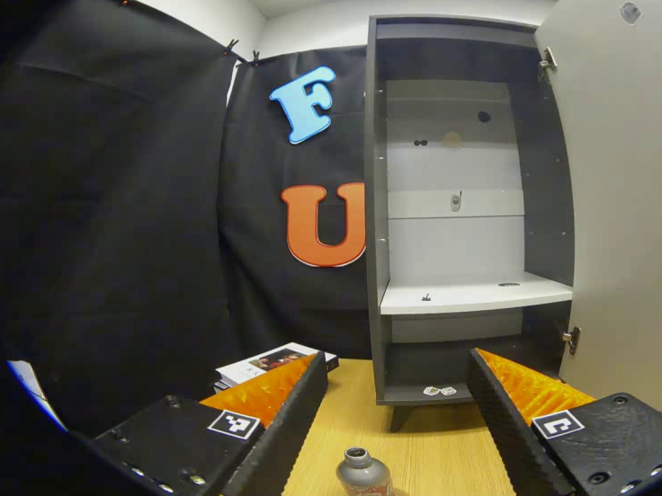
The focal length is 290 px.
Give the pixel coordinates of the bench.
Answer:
(452,478)

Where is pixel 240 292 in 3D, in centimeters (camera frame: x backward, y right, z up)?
(-99.6, -33.1, -18.1)

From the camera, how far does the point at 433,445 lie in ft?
1.363

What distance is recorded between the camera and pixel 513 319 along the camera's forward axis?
23.30 inches

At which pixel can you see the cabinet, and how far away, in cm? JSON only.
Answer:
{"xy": [452, 209], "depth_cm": 61.9}

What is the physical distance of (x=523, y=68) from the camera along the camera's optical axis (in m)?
0.424

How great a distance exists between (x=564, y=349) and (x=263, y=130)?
3.768 feet

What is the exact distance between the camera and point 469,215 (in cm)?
60.9

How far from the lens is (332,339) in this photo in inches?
35.60

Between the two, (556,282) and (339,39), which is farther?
(339,39)

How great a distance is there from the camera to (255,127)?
3.209ft

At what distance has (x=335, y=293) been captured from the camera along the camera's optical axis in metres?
0.880

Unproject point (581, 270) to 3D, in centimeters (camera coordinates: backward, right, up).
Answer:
(-32.3, 38.4, -5.0)

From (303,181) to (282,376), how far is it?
0.860 metres

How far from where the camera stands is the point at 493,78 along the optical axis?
529 millimetres

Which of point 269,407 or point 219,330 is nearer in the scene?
point 269,407

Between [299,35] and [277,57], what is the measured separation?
0.729 m

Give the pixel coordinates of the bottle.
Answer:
[364,481]

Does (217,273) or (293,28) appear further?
(293,28)

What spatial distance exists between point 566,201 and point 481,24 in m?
0.443
